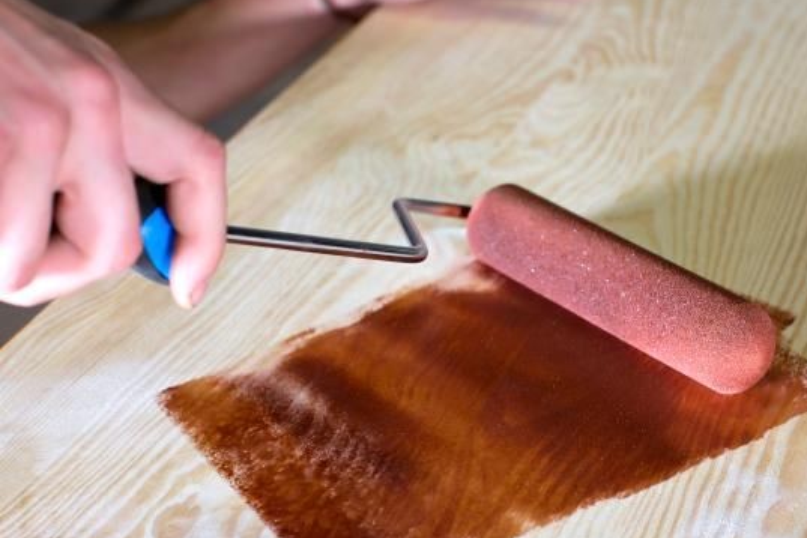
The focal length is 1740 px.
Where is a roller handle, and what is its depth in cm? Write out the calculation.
Position in the image: (154, 232)
Edge pixels: (151, 182), (160, 283)
Apparent size = sqrt((160 - 151)**2 + (283 - 182)**2) = 101 px
True size ~ 3.4 cm
Distance = focal length * true size / apparent size = 1740 * 3.4 / 101 = 58.6 cm
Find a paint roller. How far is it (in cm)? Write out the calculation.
Position in the image: (550, 272)
Edge pixels: (136, 182), (776, 331)
Apparent size = sqrt((776 - 136)**2 + (331 - 182)**2) = 657 px
True size ~ 23.8 cm
Distance = focal length * true size / apparent size = 1740 * 23.8 / 657 = 63.0 cm
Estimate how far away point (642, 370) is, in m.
0.63
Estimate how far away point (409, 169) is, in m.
0.75
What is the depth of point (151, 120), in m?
0.56
